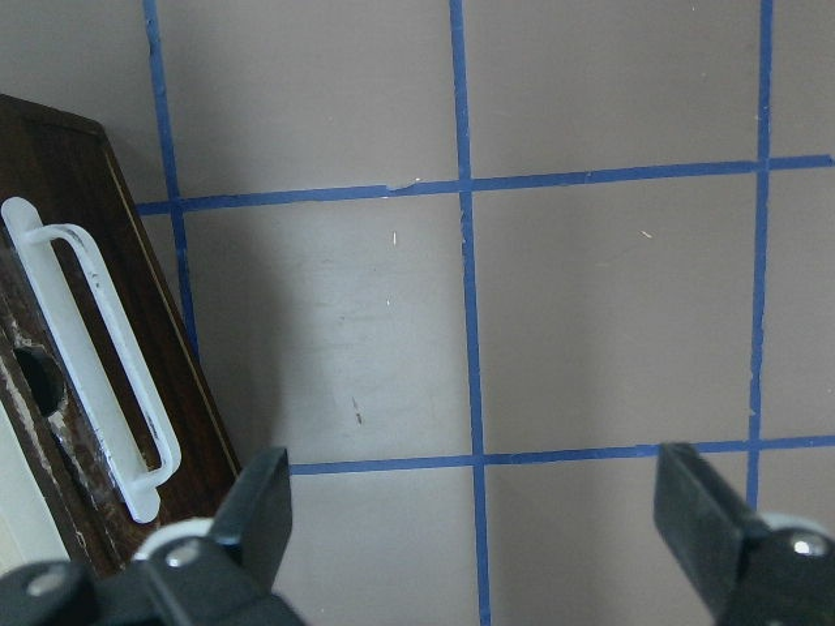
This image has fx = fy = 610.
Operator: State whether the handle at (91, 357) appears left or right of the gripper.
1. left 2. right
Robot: 1
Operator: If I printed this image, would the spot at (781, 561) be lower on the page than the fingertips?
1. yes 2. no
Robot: 1
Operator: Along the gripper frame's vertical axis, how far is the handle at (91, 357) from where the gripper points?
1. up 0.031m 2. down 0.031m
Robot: 2
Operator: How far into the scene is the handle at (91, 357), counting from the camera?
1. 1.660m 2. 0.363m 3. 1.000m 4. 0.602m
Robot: 2
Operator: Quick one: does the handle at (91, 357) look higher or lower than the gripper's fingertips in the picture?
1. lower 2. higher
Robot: 2
